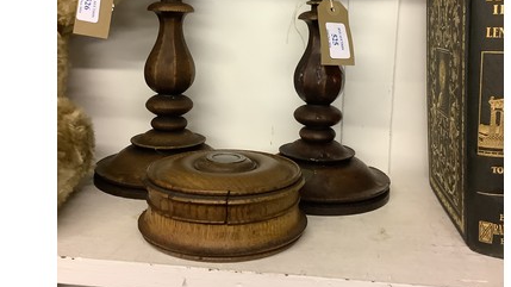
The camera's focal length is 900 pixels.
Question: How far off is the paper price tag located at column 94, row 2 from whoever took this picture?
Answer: roughly 36.3 inches

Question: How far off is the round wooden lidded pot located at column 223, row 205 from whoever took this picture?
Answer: roughly 31.4 inches

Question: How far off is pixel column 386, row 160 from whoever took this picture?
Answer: roughly 42.3 inches

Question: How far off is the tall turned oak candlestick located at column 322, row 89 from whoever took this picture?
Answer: roughly 37.6 inches

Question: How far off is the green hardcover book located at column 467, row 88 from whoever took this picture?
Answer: roughly 32.6 inches

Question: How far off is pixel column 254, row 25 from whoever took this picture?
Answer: roughly 42.6 inches

